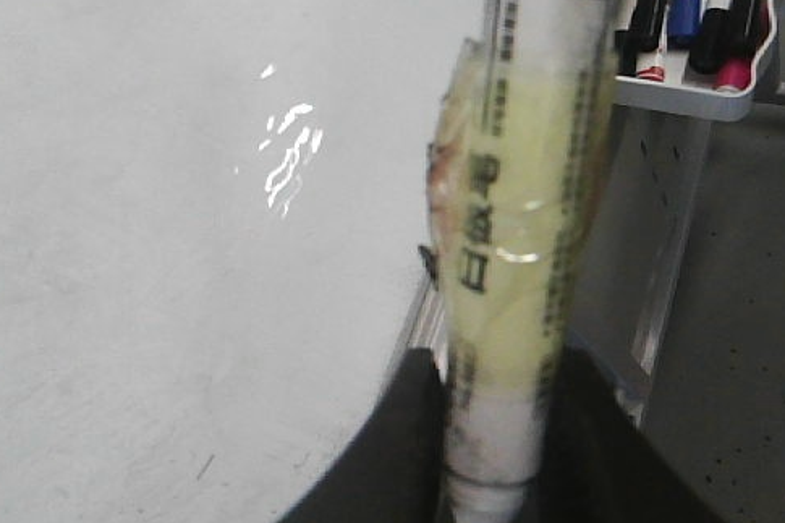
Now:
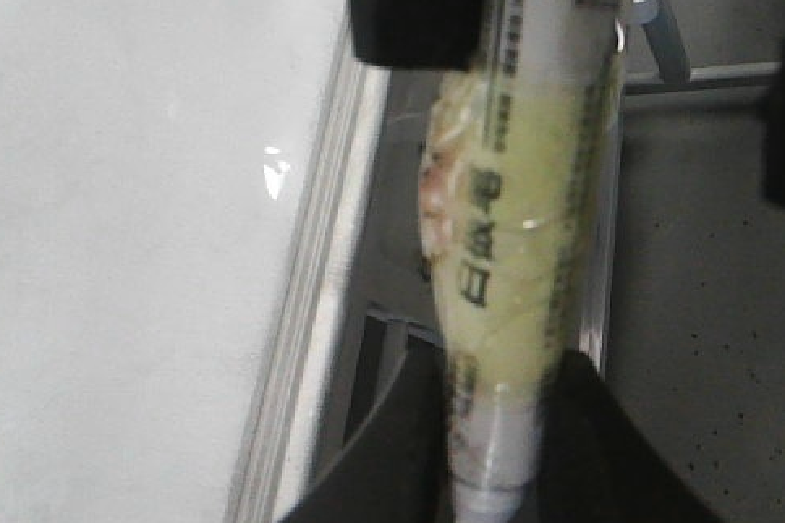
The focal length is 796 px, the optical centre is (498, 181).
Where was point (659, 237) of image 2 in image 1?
[714, 247]
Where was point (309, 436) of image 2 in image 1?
hidden
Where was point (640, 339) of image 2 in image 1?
[677, 344]
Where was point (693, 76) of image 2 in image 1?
[781, 89]
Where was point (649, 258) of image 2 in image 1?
[701, 266]
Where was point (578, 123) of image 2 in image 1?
moved
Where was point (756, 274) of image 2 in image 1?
out of view
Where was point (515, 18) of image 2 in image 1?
moved
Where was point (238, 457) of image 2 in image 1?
[390, 366]
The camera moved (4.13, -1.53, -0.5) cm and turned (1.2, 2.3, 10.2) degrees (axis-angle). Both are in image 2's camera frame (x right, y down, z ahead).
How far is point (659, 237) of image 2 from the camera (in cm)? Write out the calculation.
Match in image 1: (714, 247)
Lens distortion: small
With the camera's turn undone = (714, 247) rotated by (-1.2, -2.3, -10.2) degrees = (690, 227)
Shift in x = 690 - 659 = 31 px
Pixels from centre = 690 - 498 = 192 px
Depth = (focal length · move right - pixels from centre · move ahead) / shift = (796 · 4.13 - 192 · (-0.5)) / 31 = (3287.48 - (-96)) / 31 = 3383.48 / 31 = 109.1 cm
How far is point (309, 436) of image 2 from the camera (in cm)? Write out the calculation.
Match in image 1: hidden, so can't triangulate
Depth by eye ≈ 21.7 cm
